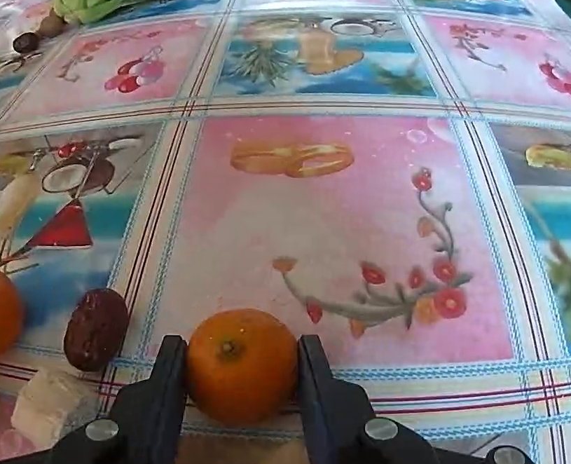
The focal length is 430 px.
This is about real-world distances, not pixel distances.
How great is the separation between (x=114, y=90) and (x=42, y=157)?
0.07 m

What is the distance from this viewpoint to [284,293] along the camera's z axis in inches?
5.76

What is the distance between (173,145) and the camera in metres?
0.20

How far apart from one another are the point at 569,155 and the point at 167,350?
0.685 ft

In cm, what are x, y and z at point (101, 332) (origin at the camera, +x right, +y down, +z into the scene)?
(-5.7, 3.2, 12.4)

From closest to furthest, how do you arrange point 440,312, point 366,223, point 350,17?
point 440,312
point 366,223
point 350,17

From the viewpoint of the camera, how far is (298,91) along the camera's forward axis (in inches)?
8.93

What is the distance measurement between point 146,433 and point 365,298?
0.09 meters

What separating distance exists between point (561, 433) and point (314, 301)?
0.317 ft

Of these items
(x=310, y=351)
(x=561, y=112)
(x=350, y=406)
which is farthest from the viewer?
(x=561, y=112)

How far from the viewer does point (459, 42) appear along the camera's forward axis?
0.27 meters

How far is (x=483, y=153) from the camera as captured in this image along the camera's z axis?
18.9 centimetres

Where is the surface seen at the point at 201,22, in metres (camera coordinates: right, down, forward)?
(-0.063, -0.165, 0.306)

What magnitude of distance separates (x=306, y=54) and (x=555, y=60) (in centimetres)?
19.0

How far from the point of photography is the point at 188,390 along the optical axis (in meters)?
0.11

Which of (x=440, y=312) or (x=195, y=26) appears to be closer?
(x=440, y=312)

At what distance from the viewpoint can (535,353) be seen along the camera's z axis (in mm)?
125

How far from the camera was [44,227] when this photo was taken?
17.3 centimetres

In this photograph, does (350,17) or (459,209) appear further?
(350,17)

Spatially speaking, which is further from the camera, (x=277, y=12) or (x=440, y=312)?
(x=277, y=12)

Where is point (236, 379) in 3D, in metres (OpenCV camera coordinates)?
(-0.012, 0.038, 0.106)

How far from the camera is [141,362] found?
0.429 feet

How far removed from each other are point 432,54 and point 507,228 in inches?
5.86
